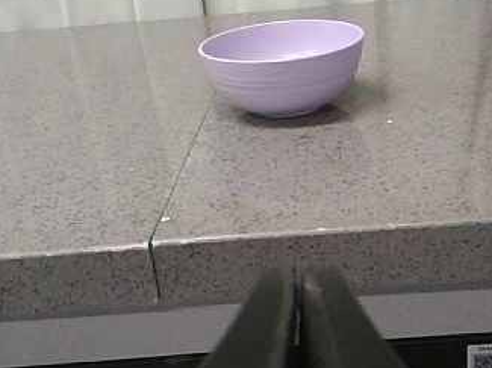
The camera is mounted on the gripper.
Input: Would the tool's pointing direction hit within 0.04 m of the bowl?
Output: No
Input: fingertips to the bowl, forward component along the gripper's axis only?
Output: 0.424 m
